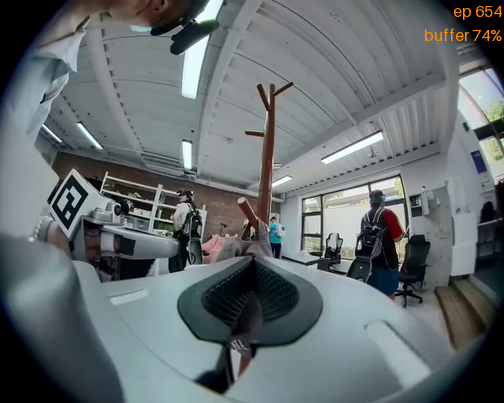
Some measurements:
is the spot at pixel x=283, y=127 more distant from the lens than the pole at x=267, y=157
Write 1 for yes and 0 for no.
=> 1
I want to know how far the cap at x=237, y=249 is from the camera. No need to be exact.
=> 17 centimetres
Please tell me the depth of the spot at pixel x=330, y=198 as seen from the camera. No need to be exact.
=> 364 centimetres
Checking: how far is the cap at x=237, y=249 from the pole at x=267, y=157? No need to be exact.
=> 24 centimetres
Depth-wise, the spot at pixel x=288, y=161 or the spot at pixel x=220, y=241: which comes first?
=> the spot at pixel x=288, y=161
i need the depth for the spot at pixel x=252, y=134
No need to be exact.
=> 37 centimetres
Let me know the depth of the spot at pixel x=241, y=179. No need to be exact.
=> 432 centimetres
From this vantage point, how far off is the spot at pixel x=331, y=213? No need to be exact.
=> 355 centimetres
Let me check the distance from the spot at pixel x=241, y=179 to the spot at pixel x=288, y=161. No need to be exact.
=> 211 centimetres
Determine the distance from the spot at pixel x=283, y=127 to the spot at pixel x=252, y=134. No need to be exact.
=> 193 centimetres
